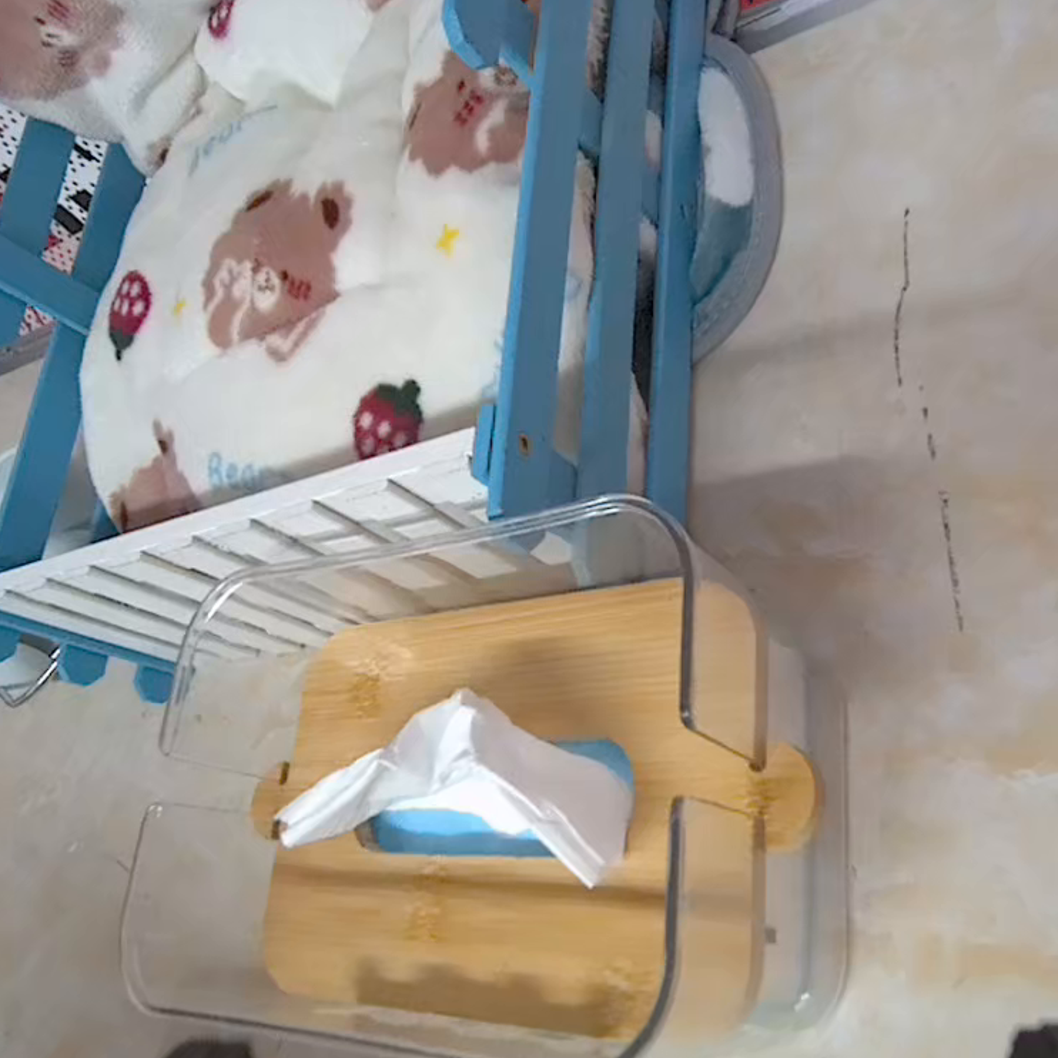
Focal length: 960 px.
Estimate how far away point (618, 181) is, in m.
0.339
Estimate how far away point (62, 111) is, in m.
0.449
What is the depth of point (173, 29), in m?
0.431
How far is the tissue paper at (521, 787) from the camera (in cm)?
25.8
